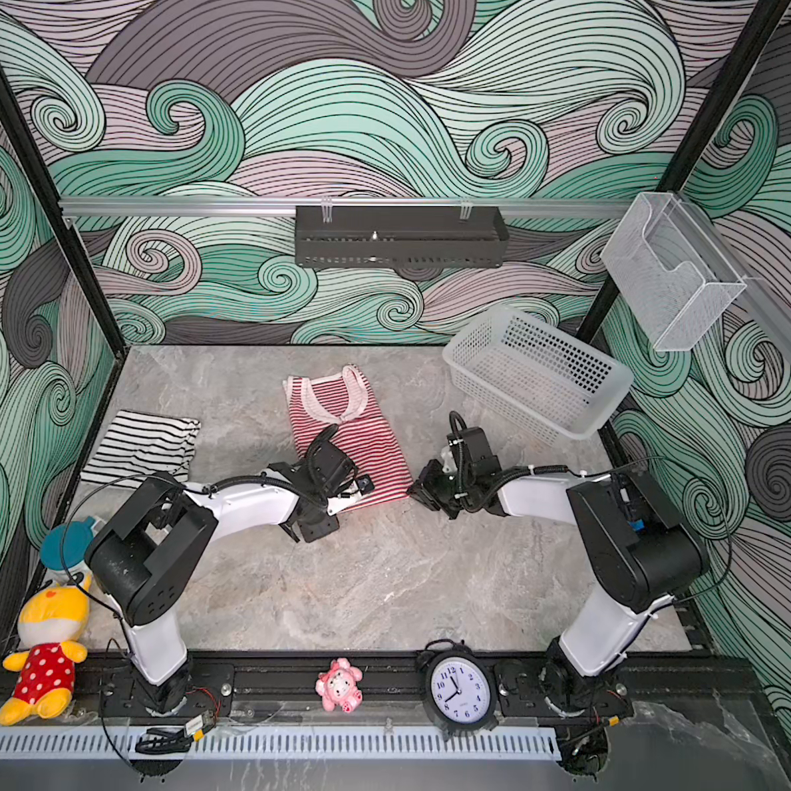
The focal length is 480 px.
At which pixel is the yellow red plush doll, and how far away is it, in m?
(62, 603), 0.763 m
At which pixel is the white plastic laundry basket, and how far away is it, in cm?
(548, 378), 115.8 cm
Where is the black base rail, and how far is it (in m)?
(217, 686), 0.748 m
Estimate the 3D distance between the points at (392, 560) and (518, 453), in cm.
37.0
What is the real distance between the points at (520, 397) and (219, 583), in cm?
76.4
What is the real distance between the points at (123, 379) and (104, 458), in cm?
23.1
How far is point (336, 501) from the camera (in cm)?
82.1
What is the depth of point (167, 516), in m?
0.526
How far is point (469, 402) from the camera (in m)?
1.126
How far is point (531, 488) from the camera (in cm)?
63.8
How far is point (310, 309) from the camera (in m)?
1.189
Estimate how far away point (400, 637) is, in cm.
80.2
